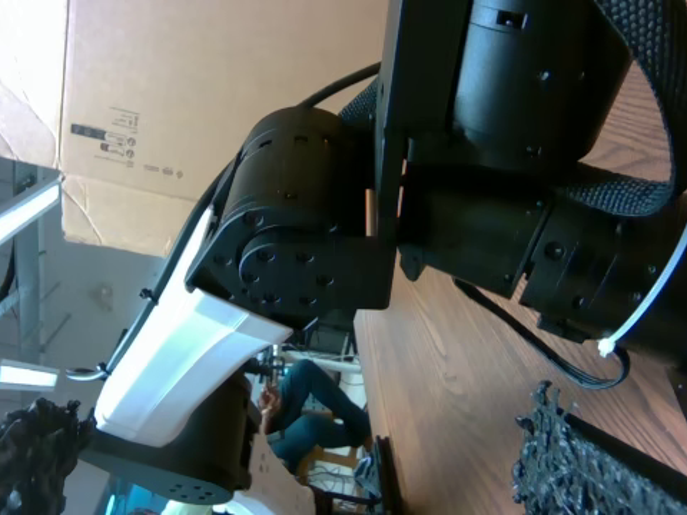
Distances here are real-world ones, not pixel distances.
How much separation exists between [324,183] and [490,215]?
5.7 cm

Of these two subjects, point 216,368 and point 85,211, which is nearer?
point 216,368

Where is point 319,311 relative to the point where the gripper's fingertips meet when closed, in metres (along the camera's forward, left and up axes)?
(0.081, 0.001, 0.014)

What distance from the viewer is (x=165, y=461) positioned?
0.996 ft

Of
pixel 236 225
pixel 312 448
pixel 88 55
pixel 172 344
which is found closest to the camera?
pixel 236 225

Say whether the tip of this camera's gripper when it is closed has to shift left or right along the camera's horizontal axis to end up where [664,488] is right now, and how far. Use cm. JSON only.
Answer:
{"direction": "right", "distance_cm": 5.1}

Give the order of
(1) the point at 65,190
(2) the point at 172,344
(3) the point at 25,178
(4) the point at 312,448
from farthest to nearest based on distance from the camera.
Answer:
(3) the point at 25,178
(4) the point at 312,448
(1) the point at 65,190
(2) the point at 172,344

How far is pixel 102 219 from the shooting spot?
0.966 metres

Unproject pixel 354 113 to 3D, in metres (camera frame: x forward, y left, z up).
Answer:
(0.182, -0.004, 0.056)

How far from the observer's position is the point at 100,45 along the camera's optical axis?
2.767ft

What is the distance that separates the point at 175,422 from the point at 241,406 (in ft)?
0.338

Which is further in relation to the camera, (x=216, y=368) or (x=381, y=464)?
(x=381, y=464)

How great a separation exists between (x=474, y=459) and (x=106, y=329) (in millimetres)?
5410

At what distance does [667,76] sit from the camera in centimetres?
12.2

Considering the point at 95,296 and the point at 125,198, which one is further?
the point at 95,296

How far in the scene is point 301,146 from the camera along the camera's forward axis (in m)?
0.173

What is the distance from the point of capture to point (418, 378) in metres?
0.644

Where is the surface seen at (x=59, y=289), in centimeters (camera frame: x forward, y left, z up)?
(484.9, 314.0, -35.7)

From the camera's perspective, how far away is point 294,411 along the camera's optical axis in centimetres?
233.5

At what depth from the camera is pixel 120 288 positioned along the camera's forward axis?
16.022 feet

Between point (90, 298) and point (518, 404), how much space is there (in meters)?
5.388

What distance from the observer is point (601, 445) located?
0.251 feet

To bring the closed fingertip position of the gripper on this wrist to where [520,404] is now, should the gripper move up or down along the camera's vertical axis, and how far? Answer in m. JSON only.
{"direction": "down", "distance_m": 0.090}

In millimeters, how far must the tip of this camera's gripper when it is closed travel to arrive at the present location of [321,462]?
2470

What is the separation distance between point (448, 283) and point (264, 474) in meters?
0.328

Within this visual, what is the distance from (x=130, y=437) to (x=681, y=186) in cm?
30.5

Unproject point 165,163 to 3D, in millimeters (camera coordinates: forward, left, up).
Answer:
(930, 370, 194)
